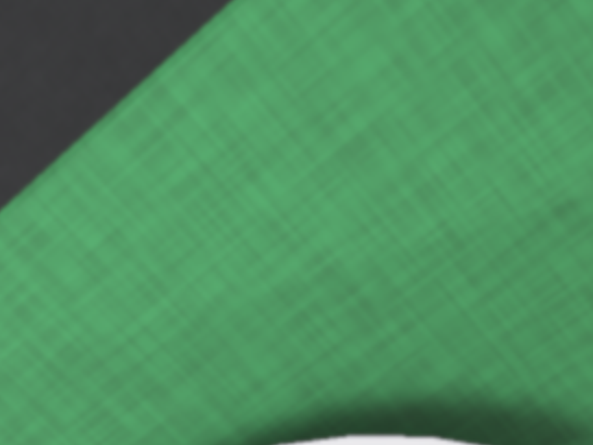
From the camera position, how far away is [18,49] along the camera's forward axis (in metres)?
0.827

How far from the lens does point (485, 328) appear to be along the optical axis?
228 millimetres

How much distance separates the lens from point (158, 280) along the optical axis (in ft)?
0.739

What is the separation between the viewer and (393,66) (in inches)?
8.15

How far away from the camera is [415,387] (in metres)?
0.234

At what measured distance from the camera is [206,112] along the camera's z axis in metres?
0.211
